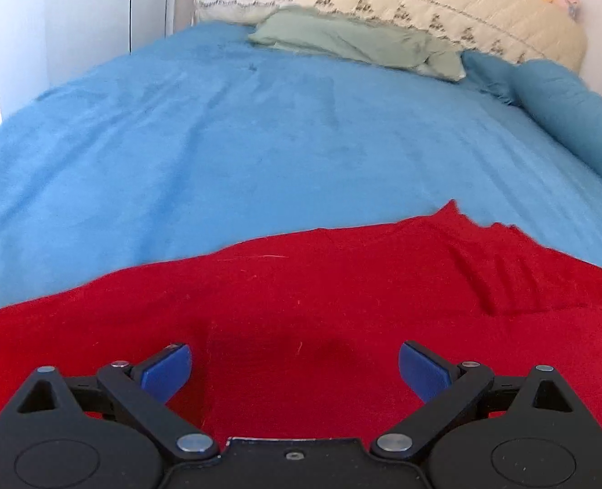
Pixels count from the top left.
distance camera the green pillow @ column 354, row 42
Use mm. ~838 mm
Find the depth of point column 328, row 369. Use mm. ~168 mm
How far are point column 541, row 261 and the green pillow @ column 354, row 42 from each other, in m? ~0.820 m
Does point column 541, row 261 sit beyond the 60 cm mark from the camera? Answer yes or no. No
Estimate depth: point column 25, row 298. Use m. ~0.170 m
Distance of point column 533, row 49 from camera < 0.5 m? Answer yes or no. No
